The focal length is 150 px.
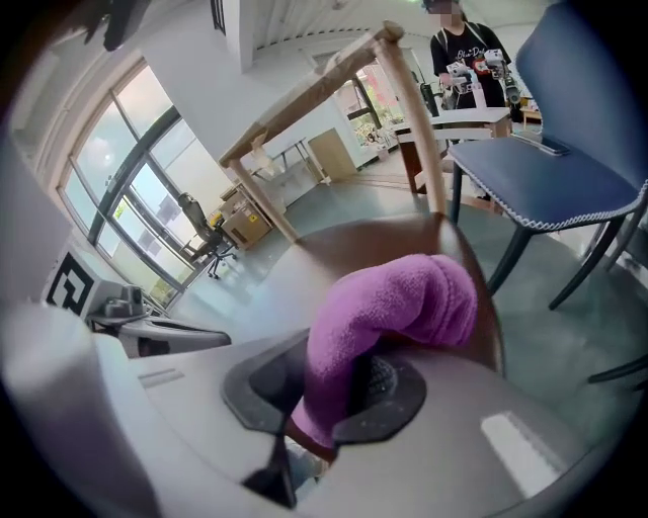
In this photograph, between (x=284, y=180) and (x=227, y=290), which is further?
(x=284, y=180)

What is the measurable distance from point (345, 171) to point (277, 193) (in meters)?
1.35

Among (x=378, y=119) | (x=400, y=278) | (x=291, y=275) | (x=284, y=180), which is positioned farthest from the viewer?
(x=378, y=119)

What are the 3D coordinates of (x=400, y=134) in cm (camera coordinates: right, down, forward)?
(43.9, -73.0, 72.0)

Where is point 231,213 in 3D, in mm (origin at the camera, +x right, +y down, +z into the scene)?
(-1329, -583, 1886)

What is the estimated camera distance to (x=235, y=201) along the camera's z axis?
76.73 inches

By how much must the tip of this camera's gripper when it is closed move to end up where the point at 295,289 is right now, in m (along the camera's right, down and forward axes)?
(-0.048, 0.005, 0.148)

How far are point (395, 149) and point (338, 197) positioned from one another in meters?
2.53

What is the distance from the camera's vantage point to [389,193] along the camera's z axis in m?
1.19

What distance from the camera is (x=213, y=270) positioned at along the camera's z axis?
205.6 cm

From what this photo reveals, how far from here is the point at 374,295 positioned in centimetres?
6.3

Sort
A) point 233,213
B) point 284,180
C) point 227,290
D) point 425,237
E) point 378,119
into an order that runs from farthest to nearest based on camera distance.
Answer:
point 378,119, point 284,180, point 233,213, point 227,290, point 425,237

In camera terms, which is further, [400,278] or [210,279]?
[210,279]

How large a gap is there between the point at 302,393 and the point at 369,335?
5.4cm

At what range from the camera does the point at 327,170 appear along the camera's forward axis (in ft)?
8.40

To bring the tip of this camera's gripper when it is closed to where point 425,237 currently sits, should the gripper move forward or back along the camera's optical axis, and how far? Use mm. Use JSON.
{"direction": "forward", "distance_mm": 82}

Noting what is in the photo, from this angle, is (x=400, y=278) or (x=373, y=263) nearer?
(x=400, y=278)

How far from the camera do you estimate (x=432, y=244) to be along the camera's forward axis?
175mm

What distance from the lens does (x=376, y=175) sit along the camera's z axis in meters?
2.15

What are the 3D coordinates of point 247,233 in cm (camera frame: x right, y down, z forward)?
(-106.2, -30.4, 189.8)

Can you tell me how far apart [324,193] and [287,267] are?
191.4 centimetres

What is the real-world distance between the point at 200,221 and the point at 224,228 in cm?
40.6

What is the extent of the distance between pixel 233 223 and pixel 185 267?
2.00 meters

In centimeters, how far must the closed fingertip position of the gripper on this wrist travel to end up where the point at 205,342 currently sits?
10.8

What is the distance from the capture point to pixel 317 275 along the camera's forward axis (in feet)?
0.82

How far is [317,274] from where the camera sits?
25.1 centimetres

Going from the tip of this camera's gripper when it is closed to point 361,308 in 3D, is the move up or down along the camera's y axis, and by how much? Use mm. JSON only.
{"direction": "up", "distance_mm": 31}
